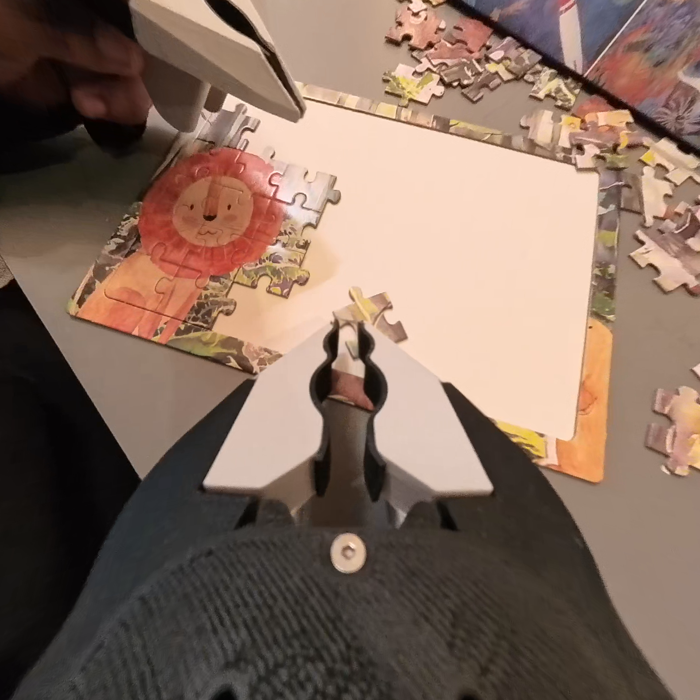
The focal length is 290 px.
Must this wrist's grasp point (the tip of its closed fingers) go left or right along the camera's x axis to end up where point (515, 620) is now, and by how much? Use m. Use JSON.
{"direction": "right", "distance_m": 0.024}

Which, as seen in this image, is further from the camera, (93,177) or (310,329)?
(93,177)

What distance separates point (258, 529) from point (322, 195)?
196 mm

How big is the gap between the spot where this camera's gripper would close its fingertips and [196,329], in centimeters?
9.0

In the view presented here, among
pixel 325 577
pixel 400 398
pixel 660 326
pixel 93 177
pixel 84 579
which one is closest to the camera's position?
pixel 325 577

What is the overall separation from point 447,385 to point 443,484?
36mm

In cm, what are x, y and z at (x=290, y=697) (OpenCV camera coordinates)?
(-0.7, 4.3, 3.7)

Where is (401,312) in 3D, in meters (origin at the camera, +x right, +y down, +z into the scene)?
(0.031, -0.022, 0.174)

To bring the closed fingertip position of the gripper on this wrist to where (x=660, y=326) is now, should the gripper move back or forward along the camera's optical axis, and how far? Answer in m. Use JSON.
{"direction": "forward", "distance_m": 0.020}

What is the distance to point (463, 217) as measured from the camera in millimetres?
193

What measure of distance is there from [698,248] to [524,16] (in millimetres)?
216

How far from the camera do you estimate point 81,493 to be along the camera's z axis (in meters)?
0.135

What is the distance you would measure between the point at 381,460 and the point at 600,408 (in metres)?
0.156

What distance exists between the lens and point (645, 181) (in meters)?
0.202

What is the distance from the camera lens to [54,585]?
0.116 m

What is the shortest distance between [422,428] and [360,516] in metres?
0.091

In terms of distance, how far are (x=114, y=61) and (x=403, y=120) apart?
0.561ft

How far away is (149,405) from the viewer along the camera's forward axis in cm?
15.7

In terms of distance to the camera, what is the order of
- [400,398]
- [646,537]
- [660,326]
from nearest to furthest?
1. [400,398]
2. [646,537]
3. [660,326]

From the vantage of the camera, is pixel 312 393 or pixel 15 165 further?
pixel 15 165

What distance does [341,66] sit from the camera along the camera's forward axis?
0.230 metres

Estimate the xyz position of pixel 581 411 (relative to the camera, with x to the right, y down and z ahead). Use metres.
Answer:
(0.125, 0.033, 0.158)

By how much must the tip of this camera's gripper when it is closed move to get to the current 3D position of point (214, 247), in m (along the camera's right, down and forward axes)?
(-0.085, -0.050, 0.031)

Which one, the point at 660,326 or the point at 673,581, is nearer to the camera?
the point at 673,581

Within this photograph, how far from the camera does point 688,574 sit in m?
0.138

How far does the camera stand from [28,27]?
12.2 centimetres

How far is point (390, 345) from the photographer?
0.113 meters
